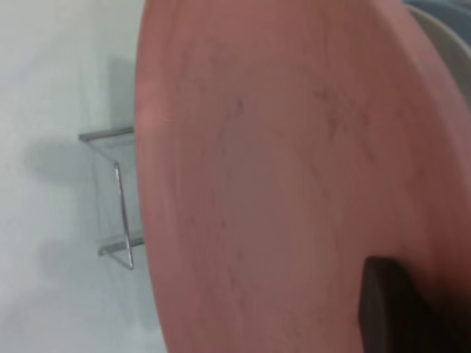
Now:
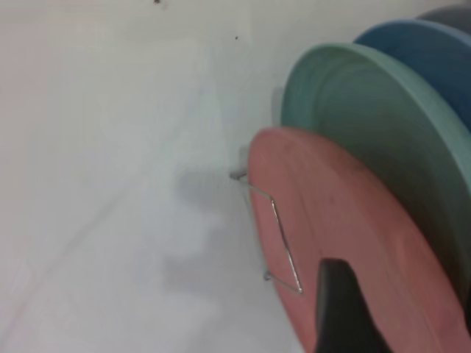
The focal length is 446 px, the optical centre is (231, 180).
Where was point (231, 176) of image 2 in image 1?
[80, 137]
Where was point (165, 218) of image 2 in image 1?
out of view
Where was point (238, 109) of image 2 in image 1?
[101, 68]
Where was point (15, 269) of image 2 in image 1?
out of view
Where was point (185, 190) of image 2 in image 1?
[24, 144]
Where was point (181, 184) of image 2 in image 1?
[19, 136]
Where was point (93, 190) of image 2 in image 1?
out of view
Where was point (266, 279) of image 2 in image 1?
[101, 254]
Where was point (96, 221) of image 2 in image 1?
out of view
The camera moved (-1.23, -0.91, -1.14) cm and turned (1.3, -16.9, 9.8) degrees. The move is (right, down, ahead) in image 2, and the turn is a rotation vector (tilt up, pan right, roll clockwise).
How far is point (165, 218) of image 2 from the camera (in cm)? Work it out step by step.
Same point in image 1: out of view, so can't triangulate
Depth ≈ 36.1 cm
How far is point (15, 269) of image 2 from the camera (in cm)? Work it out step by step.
Same point in image 1: out of view, so can't triangulate
Depth ≈ 34.3 cm
